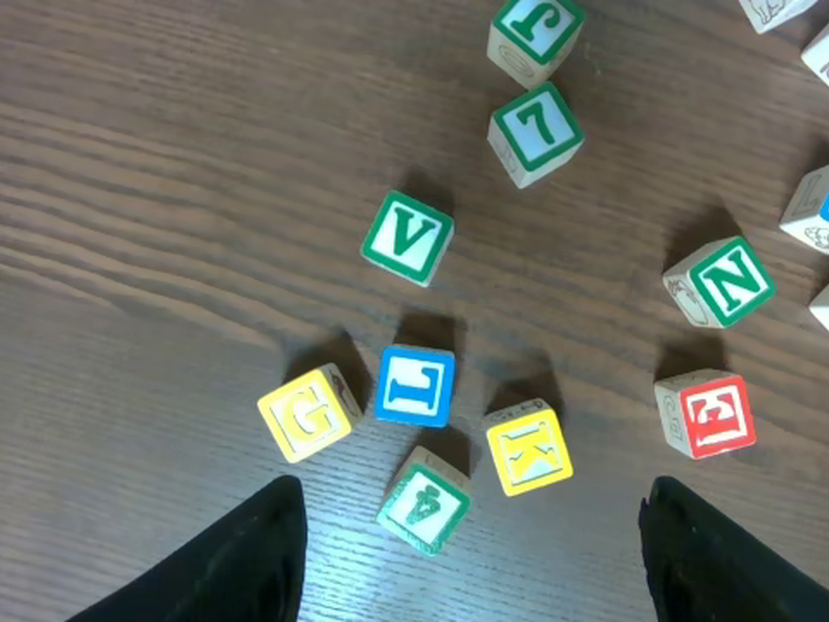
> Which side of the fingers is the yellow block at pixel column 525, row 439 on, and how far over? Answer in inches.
Right 0.9 in
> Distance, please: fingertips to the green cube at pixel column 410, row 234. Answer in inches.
6.1 in
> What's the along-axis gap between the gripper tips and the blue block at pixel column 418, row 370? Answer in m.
0.127 m
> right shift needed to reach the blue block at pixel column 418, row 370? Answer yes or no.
No
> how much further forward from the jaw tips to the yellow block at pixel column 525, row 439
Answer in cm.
11.6 cm
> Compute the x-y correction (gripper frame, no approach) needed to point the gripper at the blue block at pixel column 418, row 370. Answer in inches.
Left 0.8 in and down 2.0 in
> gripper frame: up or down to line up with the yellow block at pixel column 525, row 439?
Down
